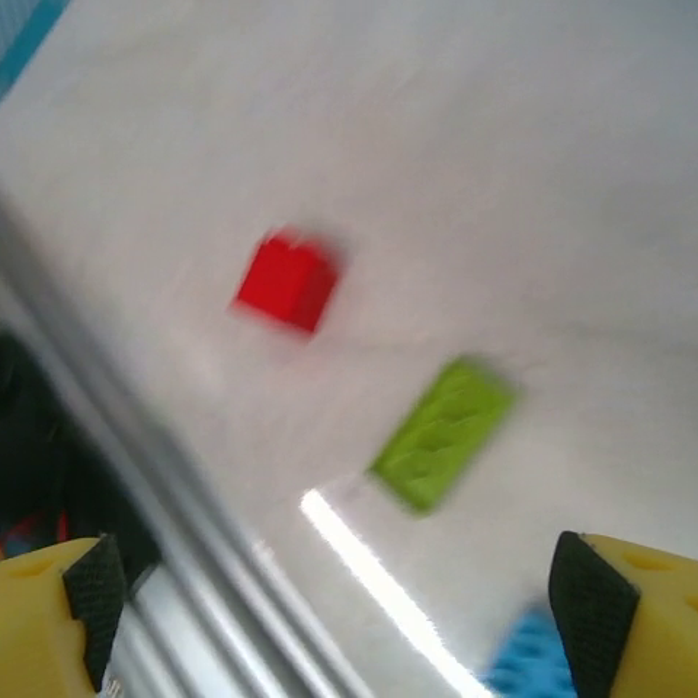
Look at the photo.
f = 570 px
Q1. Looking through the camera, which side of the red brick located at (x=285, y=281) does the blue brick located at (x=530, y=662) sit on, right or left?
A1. Right.

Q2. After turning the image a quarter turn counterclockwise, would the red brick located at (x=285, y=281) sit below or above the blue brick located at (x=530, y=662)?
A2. Below.

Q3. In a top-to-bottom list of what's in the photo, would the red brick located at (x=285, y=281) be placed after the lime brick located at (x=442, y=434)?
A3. No.

